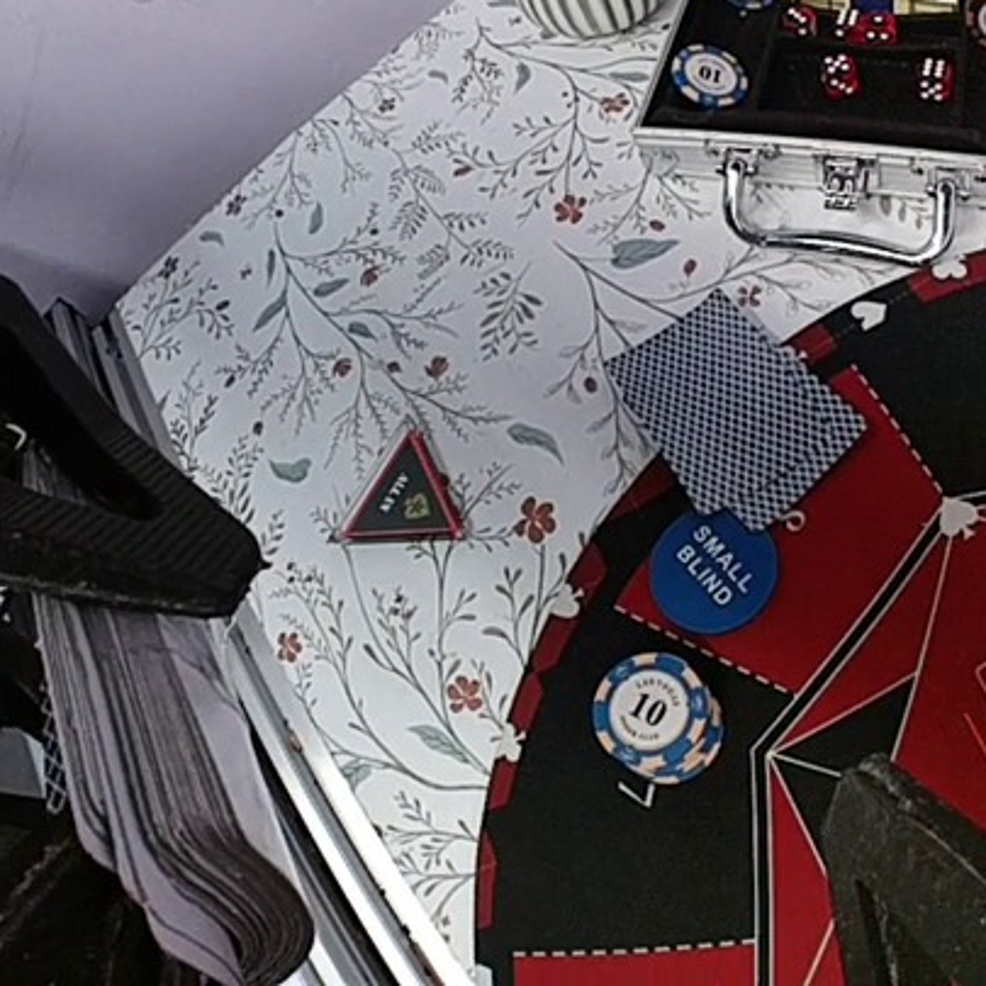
> After rotating the image 180 degrees, would the striped poker chip near (x=656, y=714) be shown higher than the face-down card near (x=734, y=402)?
yes
> Which has less clearance from the photo's top edge, the face-down card near (x=734, y=402) or the striped poker chip near (x=656, y=714)?
the face-down card
> Is the right half of the image free of the striped poker chip near (x=656, y=714)?
no
